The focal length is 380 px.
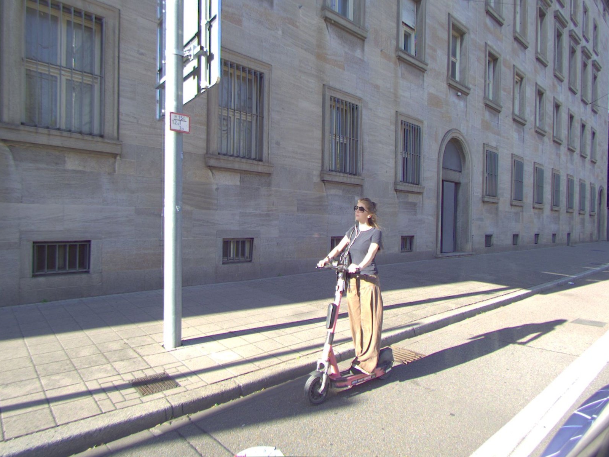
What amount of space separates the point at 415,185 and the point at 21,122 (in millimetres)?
10805

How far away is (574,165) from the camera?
26.5 m

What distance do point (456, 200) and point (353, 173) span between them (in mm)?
7139

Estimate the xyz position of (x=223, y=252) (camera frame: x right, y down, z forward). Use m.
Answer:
(-1.75, 0.49, 8.07)

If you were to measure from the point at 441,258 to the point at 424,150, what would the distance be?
3.69m

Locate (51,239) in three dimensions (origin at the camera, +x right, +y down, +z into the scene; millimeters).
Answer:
(-4061, 176, 5847)

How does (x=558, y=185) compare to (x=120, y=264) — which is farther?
(x=558, y=185)

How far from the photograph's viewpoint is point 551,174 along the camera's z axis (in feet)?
76.2

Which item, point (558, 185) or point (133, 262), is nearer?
point (133, 262)

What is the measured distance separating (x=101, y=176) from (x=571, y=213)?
2914 cm

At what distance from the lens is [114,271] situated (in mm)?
6334

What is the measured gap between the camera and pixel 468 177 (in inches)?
625

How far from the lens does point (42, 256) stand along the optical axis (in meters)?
5.73

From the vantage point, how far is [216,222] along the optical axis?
25.3 ft

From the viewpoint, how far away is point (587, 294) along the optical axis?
347 inches

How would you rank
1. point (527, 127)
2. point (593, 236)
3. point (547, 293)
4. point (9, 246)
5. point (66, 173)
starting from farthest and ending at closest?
point (593, 236) > point (527, 127) > point (547, 293) > point (66, 173) > point (9, 246)

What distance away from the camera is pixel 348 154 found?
10960 millimetres

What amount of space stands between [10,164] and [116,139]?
1554 mm

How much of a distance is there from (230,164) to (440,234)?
9.13 metres

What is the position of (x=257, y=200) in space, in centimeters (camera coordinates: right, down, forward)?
(-106, -60, 841)

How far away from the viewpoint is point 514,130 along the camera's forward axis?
18.9 m

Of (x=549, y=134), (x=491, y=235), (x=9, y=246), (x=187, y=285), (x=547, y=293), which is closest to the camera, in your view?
(x=9, y=246)
